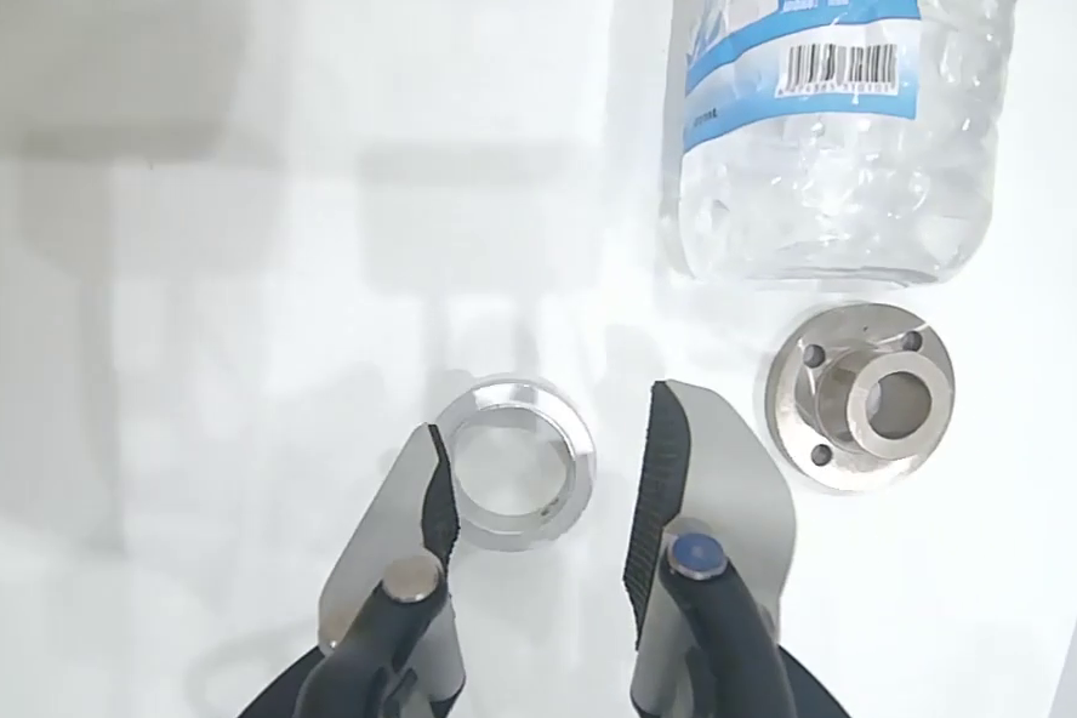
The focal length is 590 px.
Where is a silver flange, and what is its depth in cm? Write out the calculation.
Position in the image: (859, 395)
Opposite edges: (768, 420), (953, 373)
Size in the image = √((953 - 768)² + (420 - 373)²) = 191 px
Real size ≈ 5.2 cm
Depth = focal length × real size / size in the image = 590 × 5.2 / 191 = 16.1 cm
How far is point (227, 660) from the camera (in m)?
0.19
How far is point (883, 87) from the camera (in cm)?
11.7
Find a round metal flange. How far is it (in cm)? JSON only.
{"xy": [503, 400], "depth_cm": 16.5}
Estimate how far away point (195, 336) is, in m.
0.17
